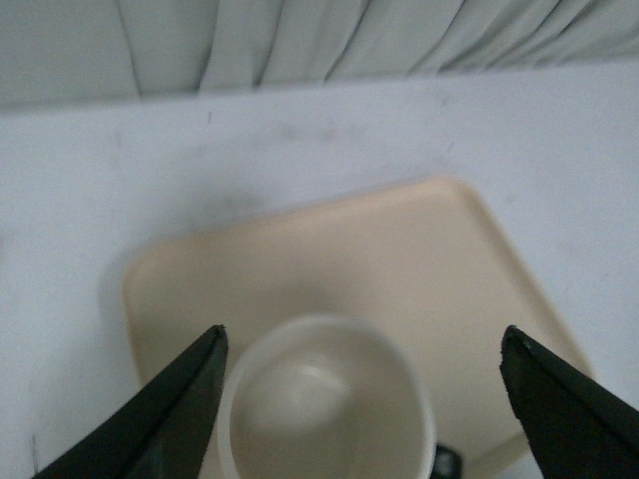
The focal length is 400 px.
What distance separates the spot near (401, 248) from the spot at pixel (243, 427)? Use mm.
176

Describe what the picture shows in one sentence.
A blurry view shows a pale round cup or bowl and a beige tray on a whitish surface, with pleated cloth behind and two dark gripper fingers at the bottom.

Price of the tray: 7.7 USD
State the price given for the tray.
The tray's price is 7.7 USD.

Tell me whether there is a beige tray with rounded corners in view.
Yes, there is.

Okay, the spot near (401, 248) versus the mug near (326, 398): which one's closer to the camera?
mug

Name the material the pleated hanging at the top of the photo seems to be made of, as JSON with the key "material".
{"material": "fabric"}

